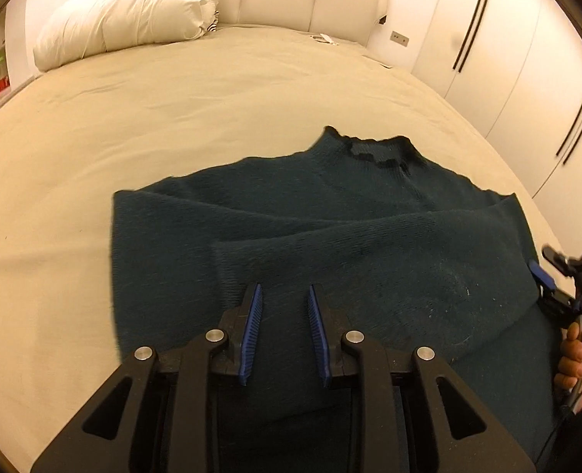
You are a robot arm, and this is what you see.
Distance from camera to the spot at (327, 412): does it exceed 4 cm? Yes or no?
yes
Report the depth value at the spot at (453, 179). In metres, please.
Approximately 0.275 m.
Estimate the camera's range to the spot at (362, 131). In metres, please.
It's about 0.329 m away.
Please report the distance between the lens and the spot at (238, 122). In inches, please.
10.9 in from the camera.
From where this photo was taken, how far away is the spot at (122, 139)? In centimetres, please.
Its depth is about 22.2 cm.
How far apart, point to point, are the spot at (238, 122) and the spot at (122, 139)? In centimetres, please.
I get 15.2 cm.
